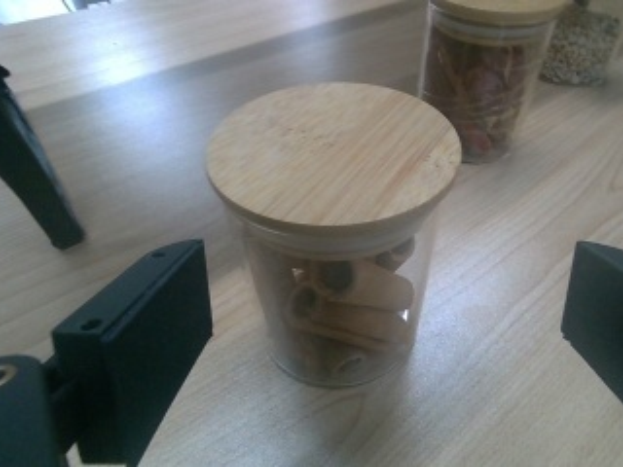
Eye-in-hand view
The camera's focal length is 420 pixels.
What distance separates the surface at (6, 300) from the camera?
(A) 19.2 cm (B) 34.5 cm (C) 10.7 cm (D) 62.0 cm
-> (A)
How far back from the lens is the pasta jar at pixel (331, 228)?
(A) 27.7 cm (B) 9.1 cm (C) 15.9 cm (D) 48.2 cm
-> (B)
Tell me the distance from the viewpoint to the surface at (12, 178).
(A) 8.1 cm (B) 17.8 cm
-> (B)
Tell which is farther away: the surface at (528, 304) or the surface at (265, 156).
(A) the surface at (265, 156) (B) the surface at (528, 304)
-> (B)
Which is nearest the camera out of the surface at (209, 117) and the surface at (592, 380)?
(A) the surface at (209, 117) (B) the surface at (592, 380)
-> (B)
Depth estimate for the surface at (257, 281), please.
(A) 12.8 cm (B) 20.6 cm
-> (A)
